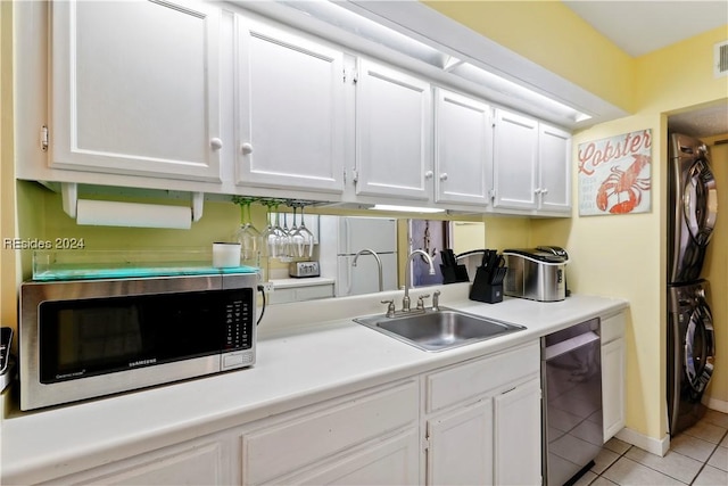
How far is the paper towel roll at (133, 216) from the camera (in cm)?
109.9
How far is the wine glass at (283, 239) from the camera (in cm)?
156.2
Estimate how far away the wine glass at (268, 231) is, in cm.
154.8
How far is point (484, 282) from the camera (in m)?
2.19
